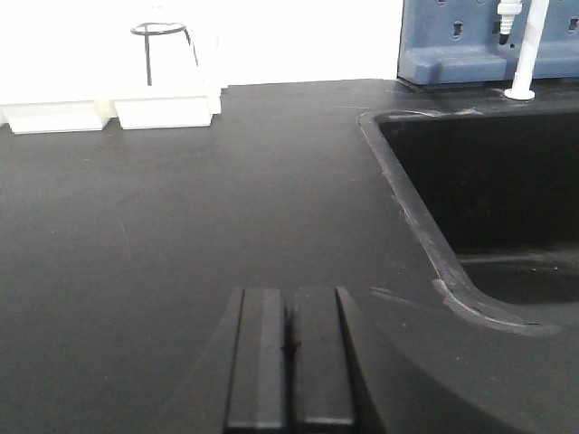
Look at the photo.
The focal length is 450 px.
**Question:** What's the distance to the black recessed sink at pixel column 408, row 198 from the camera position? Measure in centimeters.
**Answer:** Roughly 48.4 cm.

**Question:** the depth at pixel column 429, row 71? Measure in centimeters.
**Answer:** It's about 78.3 cm away.

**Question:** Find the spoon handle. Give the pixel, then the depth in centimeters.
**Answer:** No spoon handle in view, so I can't say.

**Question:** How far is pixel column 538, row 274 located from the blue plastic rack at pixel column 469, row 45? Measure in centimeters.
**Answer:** Somewhere around 43.9 cm.

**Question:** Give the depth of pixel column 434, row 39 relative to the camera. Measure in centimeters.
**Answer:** Around 84.5 cm.

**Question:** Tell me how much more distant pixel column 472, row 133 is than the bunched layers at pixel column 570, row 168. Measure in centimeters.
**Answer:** The camera can't see the bunched layers from here.

